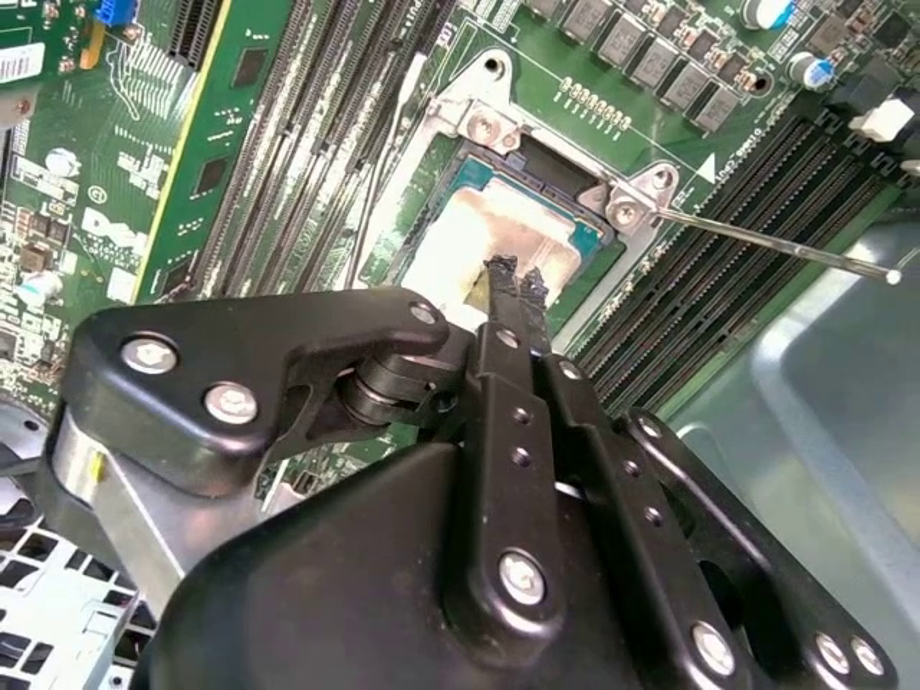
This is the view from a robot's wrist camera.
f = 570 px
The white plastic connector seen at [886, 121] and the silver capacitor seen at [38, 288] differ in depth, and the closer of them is the white plastic connector.
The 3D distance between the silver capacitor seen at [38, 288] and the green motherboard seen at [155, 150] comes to 0.062 m.
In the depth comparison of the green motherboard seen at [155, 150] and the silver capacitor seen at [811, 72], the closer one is the silver capacitor.
